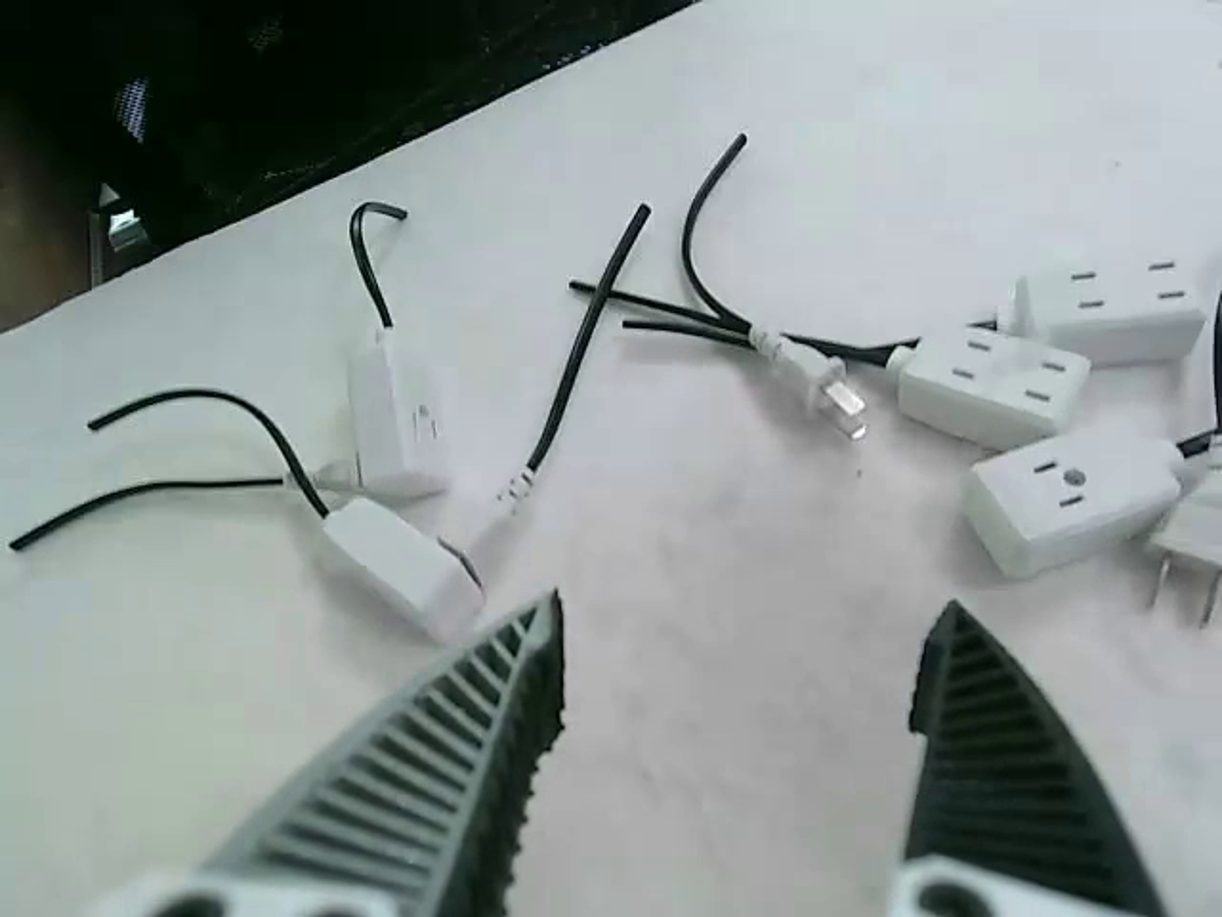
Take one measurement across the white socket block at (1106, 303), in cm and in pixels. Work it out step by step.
True span ≈ 3.0 cm
Opposite edges: (1104, 266), (1111, 363)
Span in the image = √((1111 − 1104)² + (363 − 266)²) = 97 px
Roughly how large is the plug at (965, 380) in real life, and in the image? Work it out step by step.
True span ≈ 5.5 cm
Opposite edges: (891, 358), (1070, 412)
Span in the image = √((1070 − 891)² + (412 − 358)²) = 187 px
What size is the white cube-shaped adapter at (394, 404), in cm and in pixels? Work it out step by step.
True span ≈ 5.9 cm
Opposite edges: (385, 329), (406, 497)
Span in the image = √((406 − 385)² + (497 − 329)²) = 169 px
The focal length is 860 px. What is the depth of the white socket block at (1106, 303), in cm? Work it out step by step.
Depth = focal length × true span / span in the image = 860 × 3.0 / 97 = 26.6 cm
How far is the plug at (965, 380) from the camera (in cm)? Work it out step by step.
Depth = focal length × true span / span in the image = 860 × 5.5 / 187 = 25.3 cm
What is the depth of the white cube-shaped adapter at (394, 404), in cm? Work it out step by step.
Depth = focal length × true span / span in the image = 860 × 5.9 / 169 = 30.0 cm
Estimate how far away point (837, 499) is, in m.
0.267
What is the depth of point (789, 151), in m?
0.362
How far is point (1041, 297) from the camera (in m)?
0.269
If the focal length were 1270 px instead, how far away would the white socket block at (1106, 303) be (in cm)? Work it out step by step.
Depth = focal length × true span / span in the image = 1270 × 3.0 / 97 = 39.3 cm
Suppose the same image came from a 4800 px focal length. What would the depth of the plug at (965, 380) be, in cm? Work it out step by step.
Depth = focal length × true span / span in the image = 4800 × 5.5 / 187 = 141.2 cm
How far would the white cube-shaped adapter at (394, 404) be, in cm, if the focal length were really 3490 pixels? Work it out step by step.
Depth = focal length × true span / span in the image = 3490 × 5.9 / 169 = 121.8 cm
